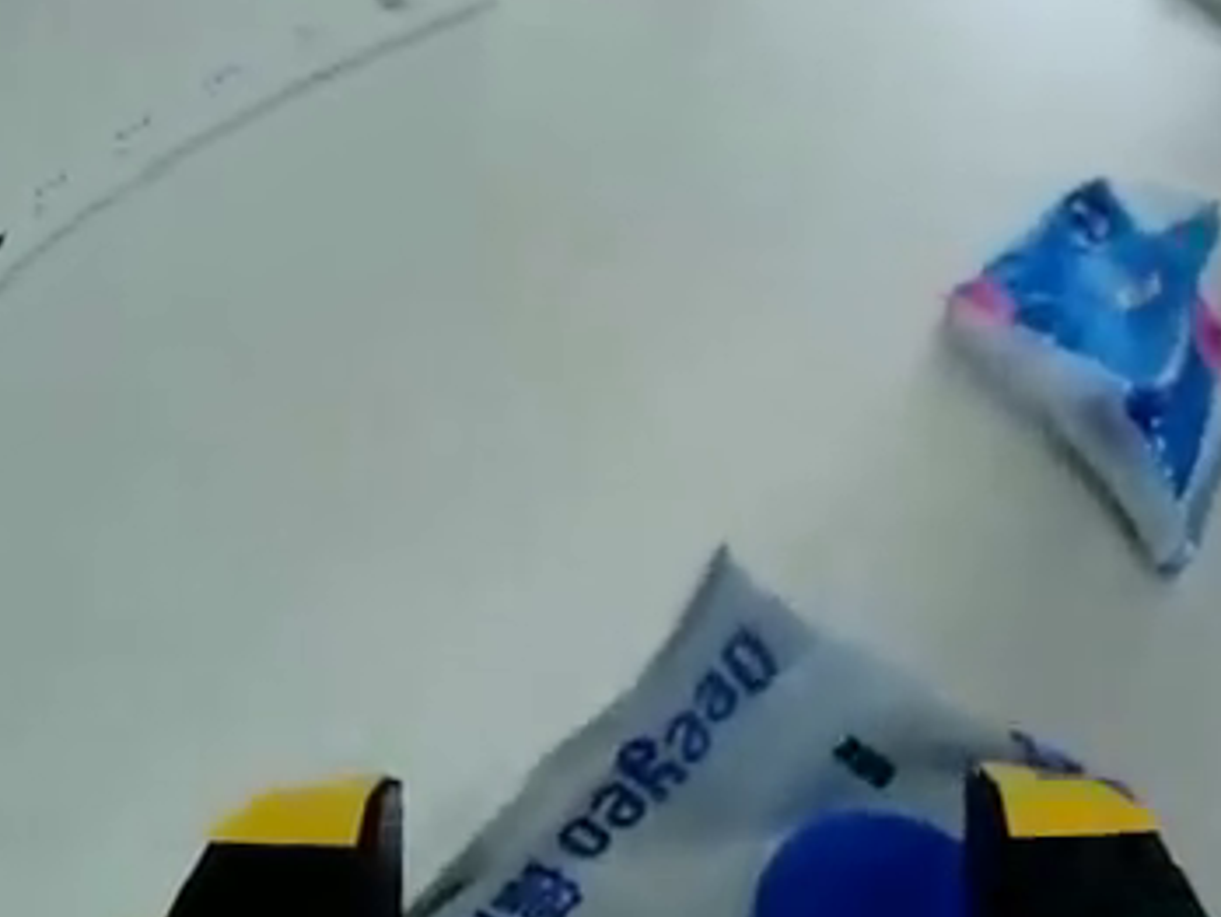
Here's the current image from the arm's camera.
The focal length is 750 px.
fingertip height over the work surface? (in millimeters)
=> The drop is 32mm.
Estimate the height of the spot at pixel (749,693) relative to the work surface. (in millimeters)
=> Its height is 15mm.
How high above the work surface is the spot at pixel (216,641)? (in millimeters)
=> It's 0mm up.
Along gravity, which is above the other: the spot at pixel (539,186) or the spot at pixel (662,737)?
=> It's the spot at pixel (662,737).
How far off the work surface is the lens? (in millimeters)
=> The camera is at 165mm.
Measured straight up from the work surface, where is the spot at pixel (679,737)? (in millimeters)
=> Its height is 21mm.
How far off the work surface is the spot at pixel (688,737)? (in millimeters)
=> Its height is 19mm.
